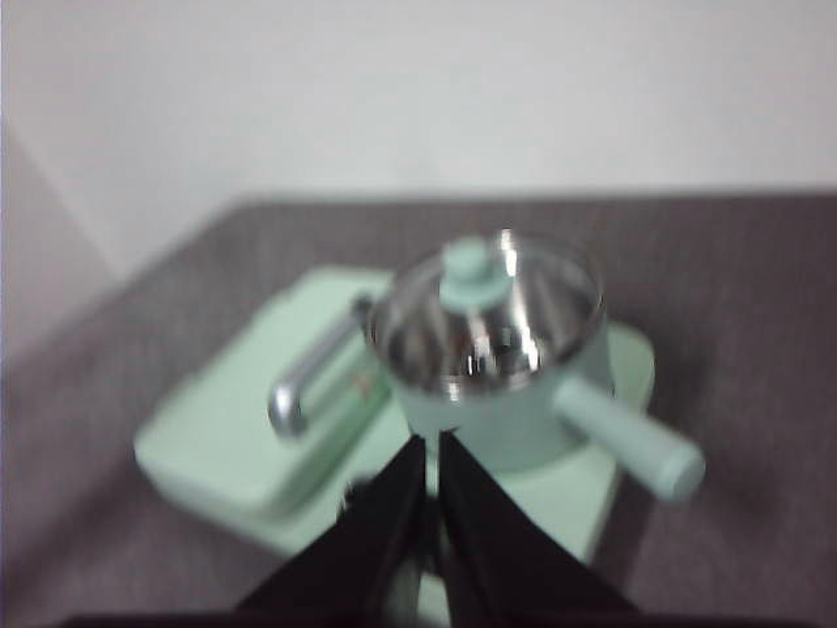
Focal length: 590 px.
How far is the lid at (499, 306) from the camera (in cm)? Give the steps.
Actual span: about 15.2 cm
Endpoints: (388, 370), (585, 257)
Span in pixels = sqrt((585 - 388)^2 + (370 - 257)^2) = 227 px
Distance = focal length * actual span / span in pixels = 590 * 15.2 / 227 = 39.5 cm
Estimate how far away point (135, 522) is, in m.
0.527
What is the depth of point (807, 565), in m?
0.351
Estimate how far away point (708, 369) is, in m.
0.486
